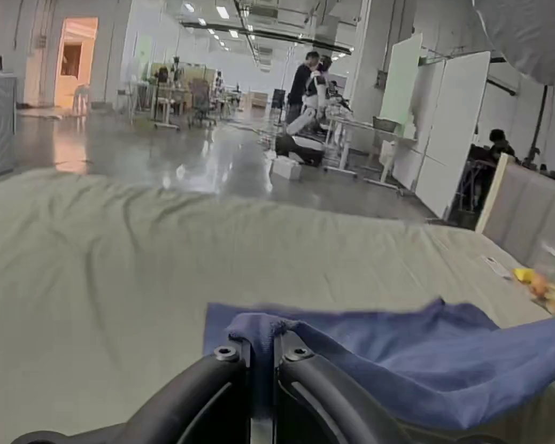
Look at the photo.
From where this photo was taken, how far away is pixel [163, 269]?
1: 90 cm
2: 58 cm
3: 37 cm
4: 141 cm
2
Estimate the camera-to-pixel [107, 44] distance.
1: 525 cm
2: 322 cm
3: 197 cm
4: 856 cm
1
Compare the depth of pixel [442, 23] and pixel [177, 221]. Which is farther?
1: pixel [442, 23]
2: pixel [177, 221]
1
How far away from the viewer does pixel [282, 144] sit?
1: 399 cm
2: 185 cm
1
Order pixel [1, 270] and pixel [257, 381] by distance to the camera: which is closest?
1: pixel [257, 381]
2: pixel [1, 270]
1
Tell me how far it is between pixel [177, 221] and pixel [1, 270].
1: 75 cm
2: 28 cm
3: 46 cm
3
